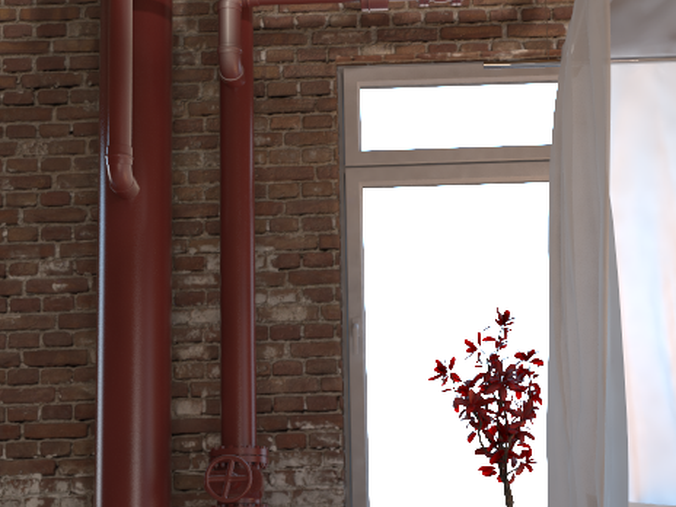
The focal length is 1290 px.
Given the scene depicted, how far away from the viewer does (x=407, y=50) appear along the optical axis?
194 inches

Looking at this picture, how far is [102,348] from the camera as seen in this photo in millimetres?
4425

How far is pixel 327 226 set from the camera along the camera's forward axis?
4776 mm

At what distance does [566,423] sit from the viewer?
10.1ft

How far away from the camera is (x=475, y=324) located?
187 inches

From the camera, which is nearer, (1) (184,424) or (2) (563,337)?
(2) (563,337)

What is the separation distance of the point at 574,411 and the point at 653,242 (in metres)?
0.63

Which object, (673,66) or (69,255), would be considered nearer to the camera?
(673,66)

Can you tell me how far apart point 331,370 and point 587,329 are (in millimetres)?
1828

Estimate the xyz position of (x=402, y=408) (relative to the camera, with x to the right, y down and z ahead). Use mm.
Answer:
(239, 568, 4674)

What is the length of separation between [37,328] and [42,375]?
17cm

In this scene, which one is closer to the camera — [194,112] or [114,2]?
[114,2]

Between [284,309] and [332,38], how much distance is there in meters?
1.06

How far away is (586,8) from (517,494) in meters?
2.18

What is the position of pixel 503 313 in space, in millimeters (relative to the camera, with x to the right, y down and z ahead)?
(581, 212, 4485)

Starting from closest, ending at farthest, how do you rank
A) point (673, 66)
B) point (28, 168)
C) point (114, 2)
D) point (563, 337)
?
1. point (563, 337)
2. point (673, 66)
3. point (114, 2)
4. point (28, 168)

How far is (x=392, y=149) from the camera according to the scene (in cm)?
493

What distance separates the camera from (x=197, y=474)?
4.57 meters

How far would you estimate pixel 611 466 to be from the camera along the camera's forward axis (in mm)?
2636

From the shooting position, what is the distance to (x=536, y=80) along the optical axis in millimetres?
4965

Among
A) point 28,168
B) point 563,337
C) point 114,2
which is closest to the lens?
point 563,337

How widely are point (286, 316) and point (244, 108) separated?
756mm

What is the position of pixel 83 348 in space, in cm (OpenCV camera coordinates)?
(-92, 35, 472)
